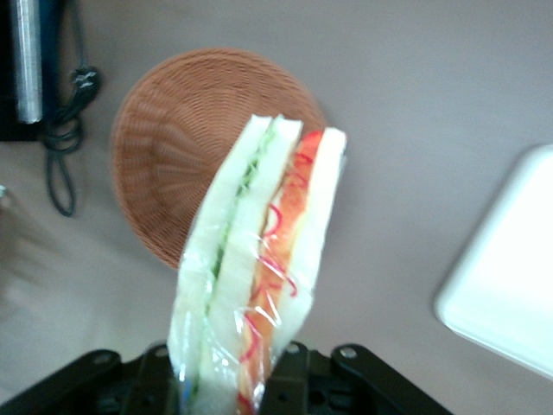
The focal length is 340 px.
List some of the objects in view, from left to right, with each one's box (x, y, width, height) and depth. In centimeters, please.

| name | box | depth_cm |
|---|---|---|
| black electronic device | [0, 0, 100, 216] | 40.8 |
| black coiled cable | [42, 0, 58, 217] | 51.1 |
| brown wicker basket | [112, 48, 214, 220] | 47.4 |
| white plastic tray | [435, 145, 118, 234] | 44.3 |

